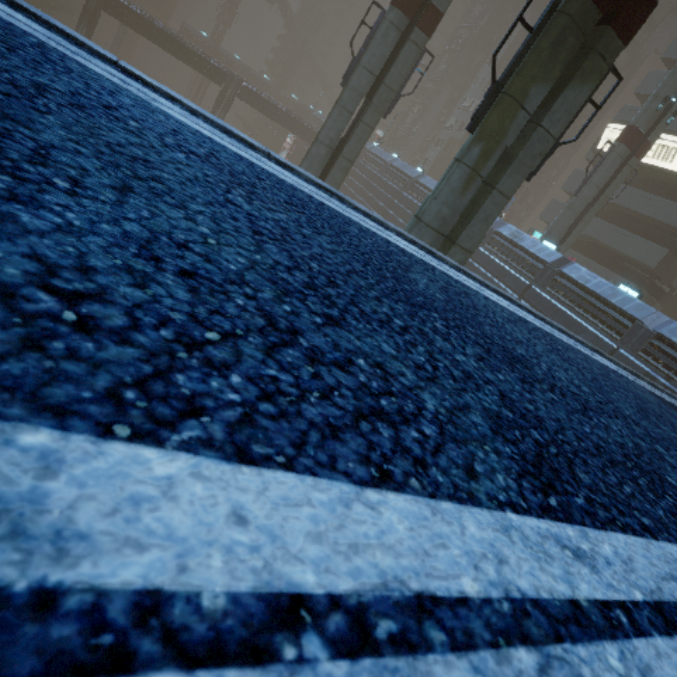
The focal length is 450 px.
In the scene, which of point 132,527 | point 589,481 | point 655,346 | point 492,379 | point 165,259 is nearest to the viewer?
point 132,527

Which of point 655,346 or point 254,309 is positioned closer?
point 254,309

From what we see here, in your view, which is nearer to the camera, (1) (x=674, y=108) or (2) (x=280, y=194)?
(2) (x=280, y=194)

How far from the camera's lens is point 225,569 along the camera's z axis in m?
0.51

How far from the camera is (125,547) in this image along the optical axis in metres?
0.47

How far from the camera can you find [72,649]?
0.38 metres

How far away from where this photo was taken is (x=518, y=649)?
2.14 feet

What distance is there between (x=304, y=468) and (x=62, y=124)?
1.41 meters

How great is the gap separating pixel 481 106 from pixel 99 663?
490 inches

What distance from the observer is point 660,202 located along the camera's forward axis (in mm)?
30617

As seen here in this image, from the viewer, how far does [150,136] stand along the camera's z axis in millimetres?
1976

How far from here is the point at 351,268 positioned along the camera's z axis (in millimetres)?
2040

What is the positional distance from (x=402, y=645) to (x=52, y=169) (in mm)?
1243

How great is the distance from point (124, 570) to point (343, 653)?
0.25 meters

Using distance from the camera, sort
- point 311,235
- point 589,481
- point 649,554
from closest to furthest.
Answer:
point 649,554 < point 589,481 < point 311,235

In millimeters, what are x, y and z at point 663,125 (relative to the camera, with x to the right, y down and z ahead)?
(18897, -12383, 24648)

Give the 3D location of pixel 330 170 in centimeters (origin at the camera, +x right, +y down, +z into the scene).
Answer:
(-32, -800, 2096)

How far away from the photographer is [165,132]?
2.21 m

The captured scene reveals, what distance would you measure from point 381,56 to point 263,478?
22.0m

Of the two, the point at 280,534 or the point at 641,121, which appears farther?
the point at 641,121

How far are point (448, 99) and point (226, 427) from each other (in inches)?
2867

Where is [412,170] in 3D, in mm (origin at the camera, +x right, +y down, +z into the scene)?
(6587, -14907, 38733)

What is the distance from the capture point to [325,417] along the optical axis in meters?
0.87
